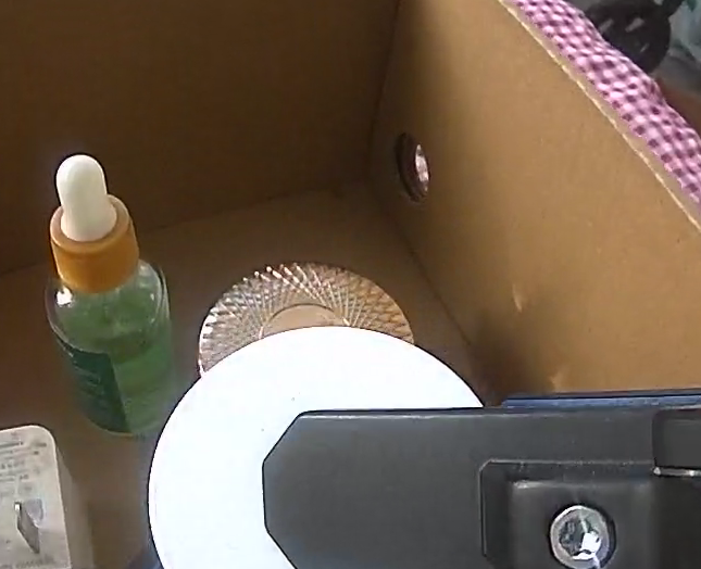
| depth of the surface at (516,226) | 8.5 inches |
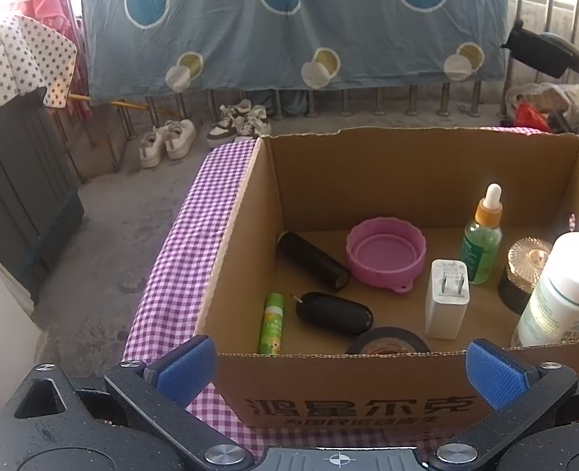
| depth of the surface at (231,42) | 53.3 inches |
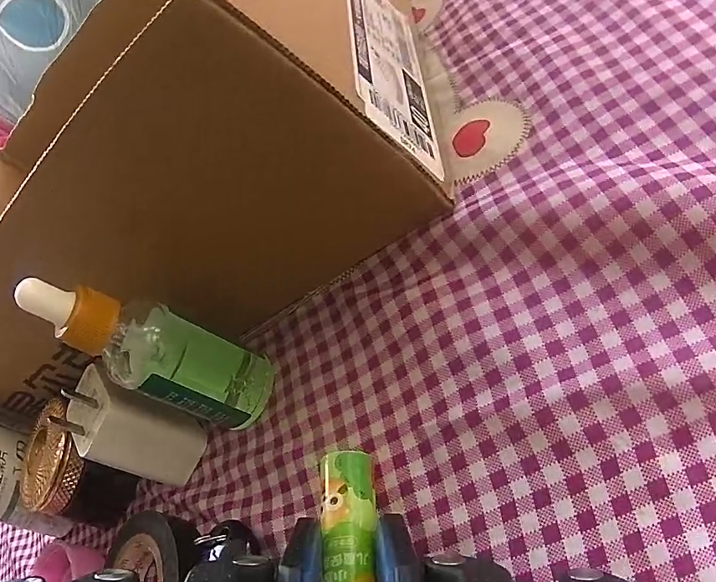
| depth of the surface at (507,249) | 6.7 inches |
